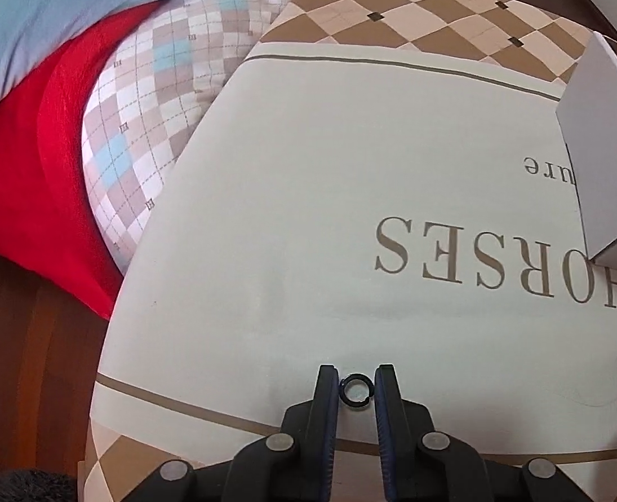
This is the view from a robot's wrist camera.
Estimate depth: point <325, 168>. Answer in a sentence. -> The distance between the lens and point <325, 168> is 17.3 cm.
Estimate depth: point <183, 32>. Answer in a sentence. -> The distance between the lens and point <183, 32> is 21.6 cm.
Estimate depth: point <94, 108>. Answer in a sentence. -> The distance between the lens and point <94, 108> is 18.7 cm.
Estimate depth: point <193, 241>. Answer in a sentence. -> The distance between the lens and point <193, 241> is 16.7 cm.
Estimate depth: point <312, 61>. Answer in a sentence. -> The distance between the lens and point <312, 61> is 21.7 cm.
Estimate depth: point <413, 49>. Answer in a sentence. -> The distance between the lens and point <413, 49> is 21.4 cm.
